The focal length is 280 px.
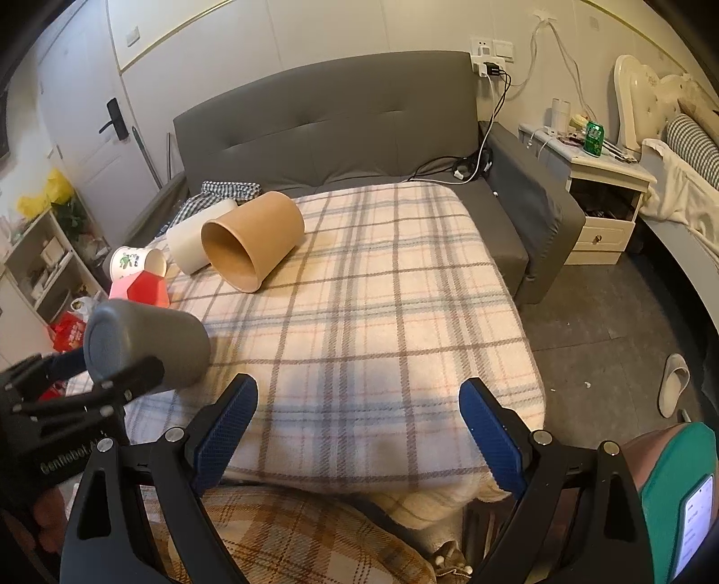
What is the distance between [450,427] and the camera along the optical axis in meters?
0.16

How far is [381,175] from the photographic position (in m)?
0.88

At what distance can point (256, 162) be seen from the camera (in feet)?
2.87

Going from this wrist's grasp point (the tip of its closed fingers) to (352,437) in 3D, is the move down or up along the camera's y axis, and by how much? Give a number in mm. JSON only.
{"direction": "down", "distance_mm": 53}

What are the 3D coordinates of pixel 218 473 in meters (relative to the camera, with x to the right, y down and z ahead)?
(-0.045, 0.054, 0.067)

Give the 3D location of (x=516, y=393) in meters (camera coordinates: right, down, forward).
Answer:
(0.111, 0.064, 0.165)

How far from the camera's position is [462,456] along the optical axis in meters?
0.14

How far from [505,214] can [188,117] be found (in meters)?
1.18

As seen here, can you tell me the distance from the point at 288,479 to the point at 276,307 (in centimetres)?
15.8

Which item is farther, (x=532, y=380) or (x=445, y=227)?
(x=445, y=227)

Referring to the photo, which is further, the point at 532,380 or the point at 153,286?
the point at 153,286

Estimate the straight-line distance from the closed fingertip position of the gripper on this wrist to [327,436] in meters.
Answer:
0.07

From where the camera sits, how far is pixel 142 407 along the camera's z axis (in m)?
0.20

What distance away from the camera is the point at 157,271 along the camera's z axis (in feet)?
1.08

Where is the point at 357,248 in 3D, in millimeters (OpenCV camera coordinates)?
(-1, -59, 300)

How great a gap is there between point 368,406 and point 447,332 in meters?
0.09

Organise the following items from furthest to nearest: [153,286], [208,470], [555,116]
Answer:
1. [555,116]
2. [153,286]
3. [208,470]

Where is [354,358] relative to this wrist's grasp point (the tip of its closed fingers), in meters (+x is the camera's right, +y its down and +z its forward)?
(-0.005, 0.007, 0.080)

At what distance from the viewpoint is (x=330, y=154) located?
846mm

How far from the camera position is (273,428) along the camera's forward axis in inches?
6.97

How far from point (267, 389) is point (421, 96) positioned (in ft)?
2.99

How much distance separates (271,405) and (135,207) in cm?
168.8

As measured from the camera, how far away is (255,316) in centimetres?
25.5

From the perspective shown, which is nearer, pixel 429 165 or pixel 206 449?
pixel 206 449

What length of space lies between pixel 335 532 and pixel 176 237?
1.128ft

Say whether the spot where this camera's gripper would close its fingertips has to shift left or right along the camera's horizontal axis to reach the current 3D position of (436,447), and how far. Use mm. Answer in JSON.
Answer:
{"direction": "right", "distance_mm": 47}

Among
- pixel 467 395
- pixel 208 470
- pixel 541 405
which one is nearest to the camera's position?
pixel 208 470
